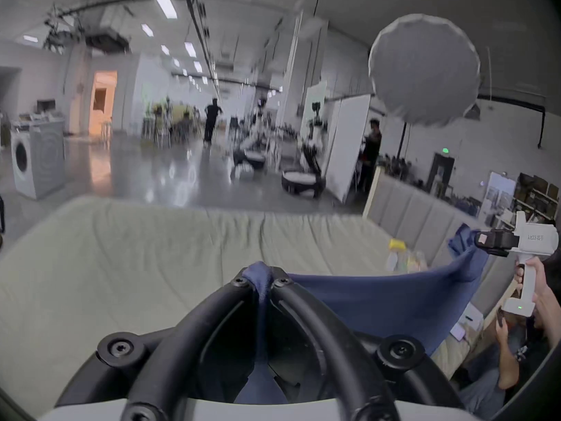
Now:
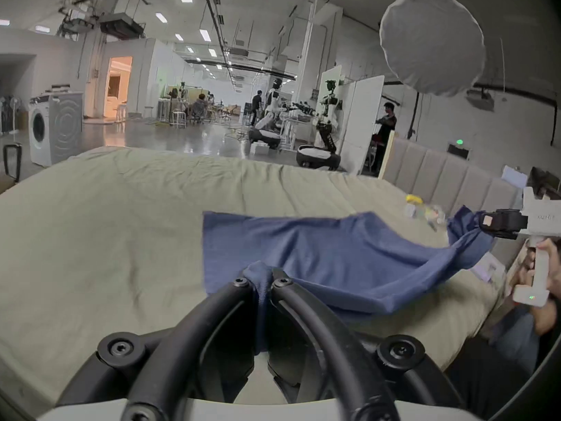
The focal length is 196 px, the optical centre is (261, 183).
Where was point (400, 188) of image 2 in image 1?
[384, 229]
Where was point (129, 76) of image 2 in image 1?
[114, 91]
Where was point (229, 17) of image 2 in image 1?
[215, 31]
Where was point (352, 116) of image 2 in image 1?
[337, 136]
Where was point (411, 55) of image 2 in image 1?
[401, 87]
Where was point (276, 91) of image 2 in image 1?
[260, 111]
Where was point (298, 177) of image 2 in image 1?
[279, 234]
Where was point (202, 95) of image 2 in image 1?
[187, 112]
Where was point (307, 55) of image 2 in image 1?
[292, 72]
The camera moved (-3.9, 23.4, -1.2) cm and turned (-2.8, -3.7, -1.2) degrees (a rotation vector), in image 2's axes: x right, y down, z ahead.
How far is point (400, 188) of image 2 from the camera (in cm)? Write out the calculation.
Match in image 1: (384, 229)
Lens distortion: too large to triangulate
Depth by eye ~ 112.0 cm
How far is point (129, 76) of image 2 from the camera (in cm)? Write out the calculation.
Match in image 1: (114, 91)
Lens distortion: too large to triangulate
Depth by eye ~ 527.8 cm
